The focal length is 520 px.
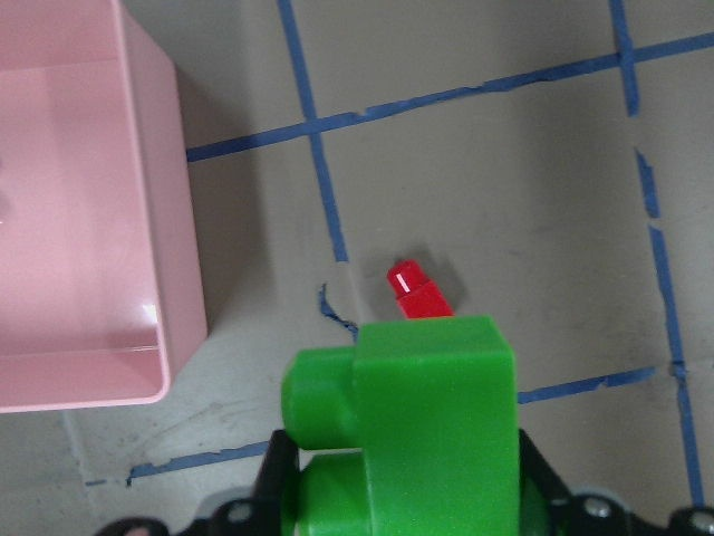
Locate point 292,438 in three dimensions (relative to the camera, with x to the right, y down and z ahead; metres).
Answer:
(-0.019, 0.047, 0.140)

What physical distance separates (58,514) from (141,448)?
0.095 m

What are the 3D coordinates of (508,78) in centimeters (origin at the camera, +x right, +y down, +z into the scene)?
(10.7, -13.8, 38.2)

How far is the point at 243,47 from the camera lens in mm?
385

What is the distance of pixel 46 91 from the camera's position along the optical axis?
0.389 metres

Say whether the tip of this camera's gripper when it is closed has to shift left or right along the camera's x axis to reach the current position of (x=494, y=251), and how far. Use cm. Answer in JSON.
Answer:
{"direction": "right", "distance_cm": 9.0}

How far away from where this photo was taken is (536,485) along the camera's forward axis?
4.76 inches

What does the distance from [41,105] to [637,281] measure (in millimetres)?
475

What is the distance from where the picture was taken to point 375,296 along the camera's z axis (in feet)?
1.322

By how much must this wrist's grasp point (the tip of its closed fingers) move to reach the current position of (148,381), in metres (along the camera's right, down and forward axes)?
(-0.151, 0.016, 0.177)

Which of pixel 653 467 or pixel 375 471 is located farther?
pixel 653 467

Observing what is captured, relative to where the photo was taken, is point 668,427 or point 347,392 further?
point 668,427

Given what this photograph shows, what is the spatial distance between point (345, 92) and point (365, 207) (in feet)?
0.285

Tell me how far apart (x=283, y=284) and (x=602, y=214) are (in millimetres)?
250

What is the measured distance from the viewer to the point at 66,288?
0.406m

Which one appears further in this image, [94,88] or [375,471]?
[94,88]

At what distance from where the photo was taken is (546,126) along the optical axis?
0.385 meters

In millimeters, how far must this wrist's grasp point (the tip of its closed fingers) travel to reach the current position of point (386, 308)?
246

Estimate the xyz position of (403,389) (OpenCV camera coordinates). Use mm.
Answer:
(10, 30, 125)

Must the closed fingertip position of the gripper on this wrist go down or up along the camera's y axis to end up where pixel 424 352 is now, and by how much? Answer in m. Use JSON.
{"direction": "up", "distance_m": 0.038}

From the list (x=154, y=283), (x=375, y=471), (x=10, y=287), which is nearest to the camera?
(x=375, y=471)

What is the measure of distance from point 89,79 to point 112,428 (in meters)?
0.275

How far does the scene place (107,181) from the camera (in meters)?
0.395

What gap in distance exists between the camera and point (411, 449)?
0.126 meters

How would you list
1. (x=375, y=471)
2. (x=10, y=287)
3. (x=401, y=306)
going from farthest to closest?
(x=10, y=287) > (x=401, y=306) > (x=375, y=471)

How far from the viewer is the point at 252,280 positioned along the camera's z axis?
1.326ft
